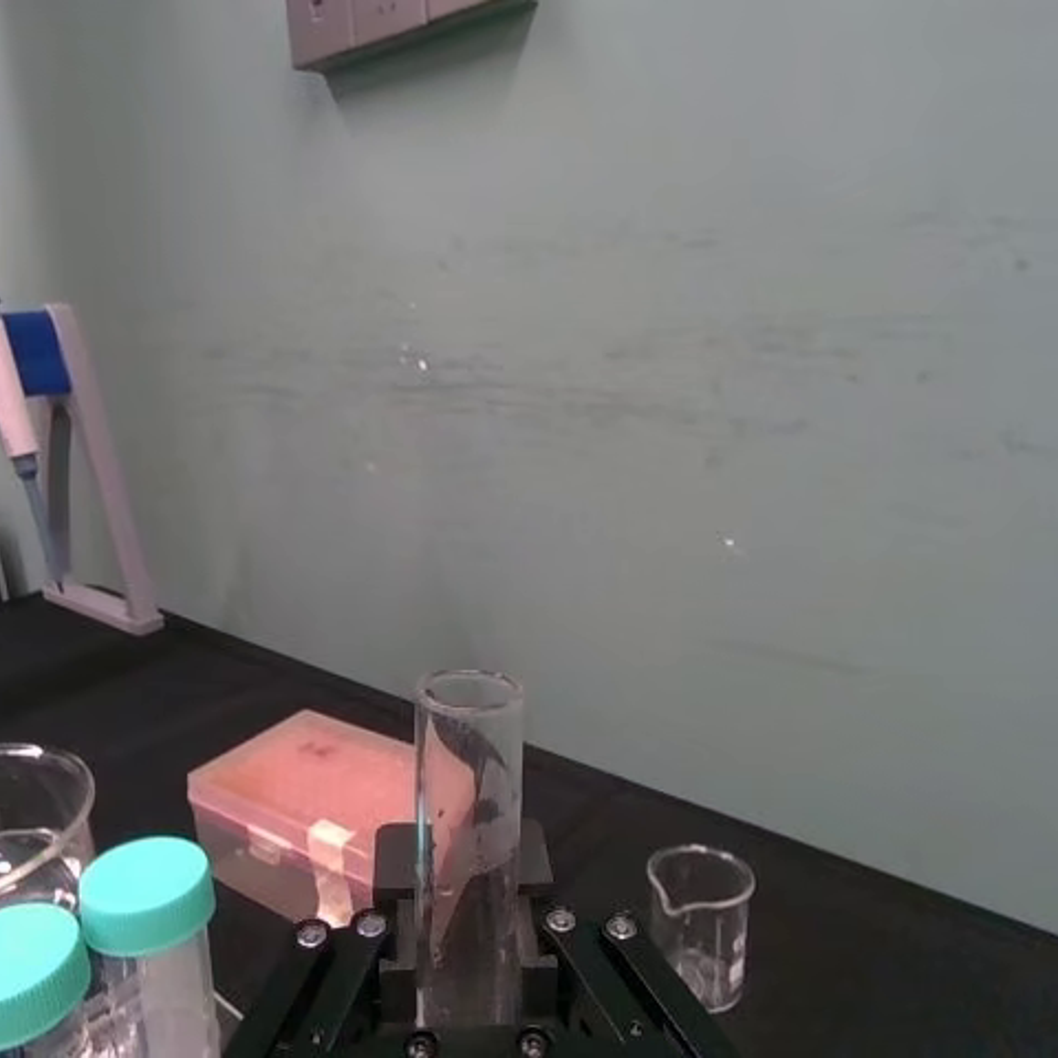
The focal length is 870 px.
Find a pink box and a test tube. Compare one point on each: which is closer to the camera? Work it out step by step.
Pink box: at (294, 803), depth ≈ 38.4 cm
Test tube: at (479, 849), depth ≈ 14.5 cm
Depths: 14.5 < 38.4
Closer: test tube
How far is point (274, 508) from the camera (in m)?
1.101
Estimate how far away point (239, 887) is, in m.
0.407
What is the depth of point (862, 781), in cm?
67.9
